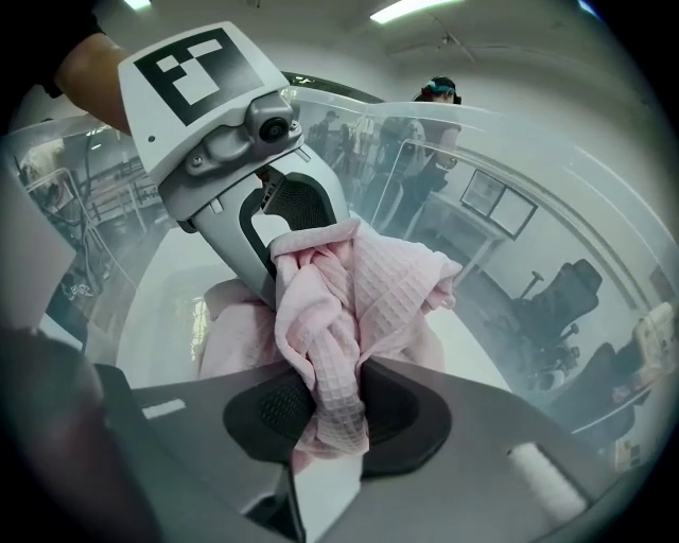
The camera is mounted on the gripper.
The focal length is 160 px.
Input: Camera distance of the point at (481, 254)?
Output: It's 1.25 meters away.
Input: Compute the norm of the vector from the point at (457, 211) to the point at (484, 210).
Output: I get 0.47 meters.
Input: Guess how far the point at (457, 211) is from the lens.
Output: 1.39 meters, roughly.
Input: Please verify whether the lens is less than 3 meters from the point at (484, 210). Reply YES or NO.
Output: YES
